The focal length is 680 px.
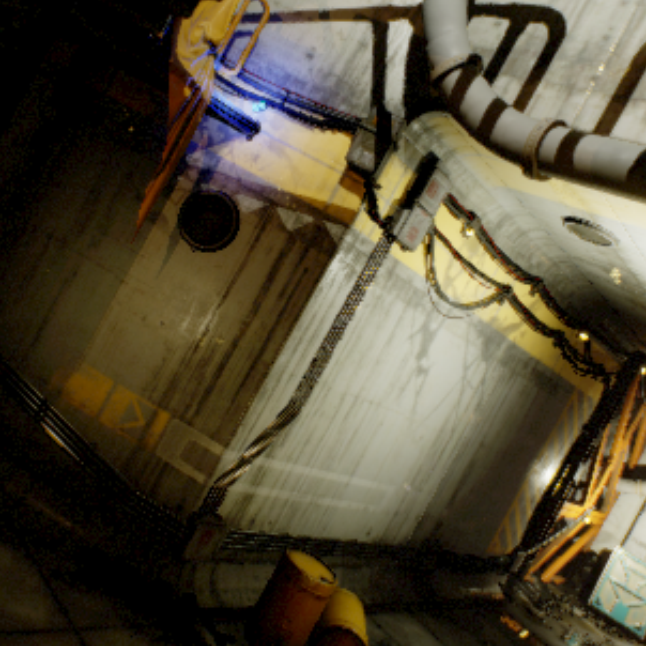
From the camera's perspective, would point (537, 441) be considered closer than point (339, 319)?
No

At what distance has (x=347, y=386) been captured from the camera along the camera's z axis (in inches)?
403

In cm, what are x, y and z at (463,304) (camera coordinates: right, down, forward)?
(231, -34, 1157)

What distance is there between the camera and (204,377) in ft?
29.5

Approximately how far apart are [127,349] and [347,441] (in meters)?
3.77

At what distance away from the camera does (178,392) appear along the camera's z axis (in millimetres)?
9032

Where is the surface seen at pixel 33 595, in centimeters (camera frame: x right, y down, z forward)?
(-319, 296, 759)

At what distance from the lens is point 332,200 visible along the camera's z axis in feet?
29.1

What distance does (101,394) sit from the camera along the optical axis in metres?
9.11

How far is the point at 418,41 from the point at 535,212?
3.53m

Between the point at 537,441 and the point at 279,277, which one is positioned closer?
the point at 279,277

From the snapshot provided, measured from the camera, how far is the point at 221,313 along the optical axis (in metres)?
8.98

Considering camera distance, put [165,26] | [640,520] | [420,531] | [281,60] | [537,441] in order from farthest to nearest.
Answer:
[640,520] > [537,441] > [420,531] > [281,60] > [165,26]

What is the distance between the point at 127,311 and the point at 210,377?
1.44m

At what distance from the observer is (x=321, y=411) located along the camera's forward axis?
33.0 ft

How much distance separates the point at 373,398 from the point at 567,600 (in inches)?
538

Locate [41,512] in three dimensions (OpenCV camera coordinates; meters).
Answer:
(-3.72, 2.46, 9.04)

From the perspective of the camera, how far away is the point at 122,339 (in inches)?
358

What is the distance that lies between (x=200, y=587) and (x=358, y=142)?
6.32 metres

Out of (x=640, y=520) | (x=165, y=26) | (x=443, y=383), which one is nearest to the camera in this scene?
(x=165, y=26)

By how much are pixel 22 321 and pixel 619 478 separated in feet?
63.4

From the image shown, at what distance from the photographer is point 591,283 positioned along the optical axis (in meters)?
13.8
